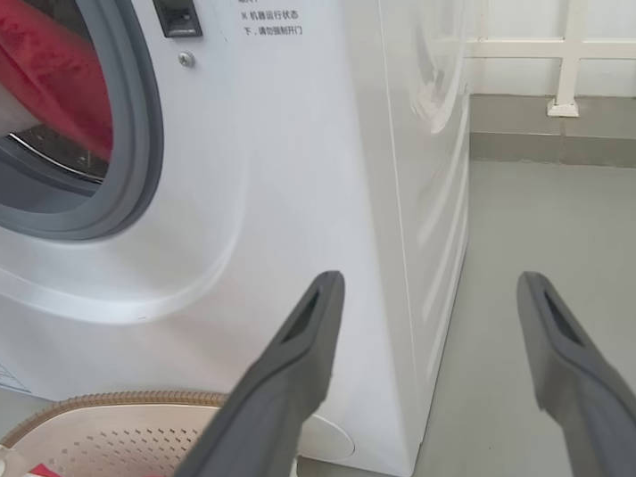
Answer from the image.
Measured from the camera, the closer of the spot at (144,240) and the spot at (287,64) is the spot at (287,64).
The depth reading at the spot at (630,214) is 81 centimeters.
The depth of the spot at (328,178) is 26 centimeters.
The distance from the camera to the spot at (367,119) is 24 centimeters.
